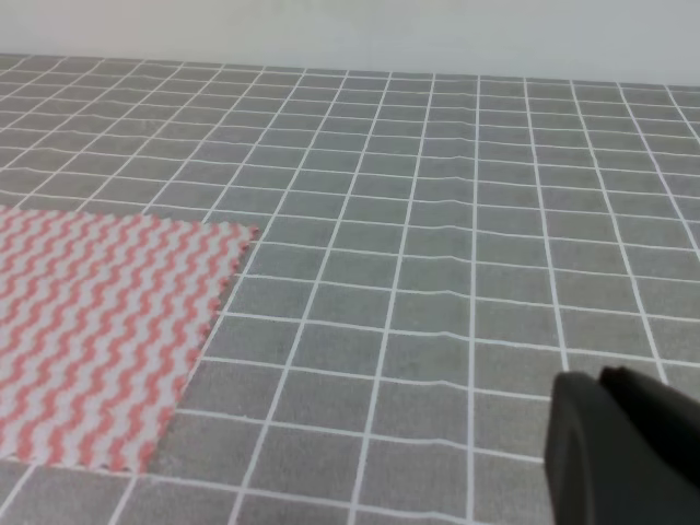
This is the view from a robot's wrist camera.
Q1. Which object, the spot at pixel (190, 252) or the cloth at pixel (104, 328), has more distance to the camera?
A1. The spot at pixel (190, 252).

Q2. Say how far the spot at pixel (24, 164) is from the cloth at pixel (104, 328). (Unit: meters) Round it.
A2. 0.21m.

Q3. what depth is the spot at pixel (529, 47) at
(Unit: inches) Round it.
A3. 23in.

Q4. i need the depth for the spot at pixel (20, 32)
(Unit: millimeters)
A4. 651mm.

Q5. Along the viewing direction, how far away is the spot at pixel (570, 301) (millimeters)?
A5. 338mm.

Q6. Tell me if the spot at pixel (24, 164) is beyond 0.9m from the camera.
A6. No.

